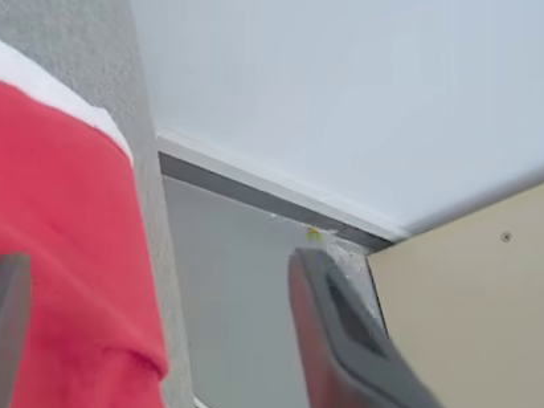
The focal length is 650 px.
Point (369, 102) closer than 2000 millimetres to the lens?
yes

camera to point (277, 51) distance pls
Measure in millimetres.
619 millimetres, roughly.

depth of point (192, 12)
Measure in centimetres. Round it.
56 centimetres from the camera.

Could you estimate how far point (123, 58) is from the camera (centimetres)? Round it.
Estimated at 26 centimetres.

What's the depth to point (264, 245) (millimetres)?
It's roughly 871 millimetres from the lens.

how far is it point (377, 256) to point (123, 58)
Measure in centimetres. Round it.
It comes to 82 centimetres.

